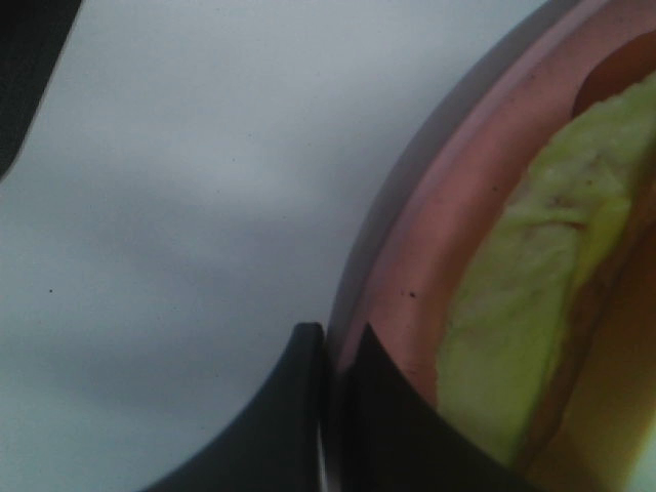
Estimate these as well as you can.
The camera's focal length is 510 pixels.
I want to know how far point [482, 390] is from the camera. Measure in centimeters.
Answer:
Depth: 12 centimeters.
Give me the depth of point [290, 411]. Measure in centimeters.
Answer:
Maybe 8 centimeters.
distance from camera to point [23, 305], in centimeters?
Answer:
Roughly 20 centimeters from the viewpoint.
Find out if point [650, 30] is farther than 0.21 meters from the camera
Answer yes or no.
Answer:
no
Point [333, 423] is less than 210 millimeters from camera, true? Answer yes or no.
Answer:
yes
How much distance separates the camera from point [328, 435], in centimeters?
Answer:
Depth: 10 centimeters.
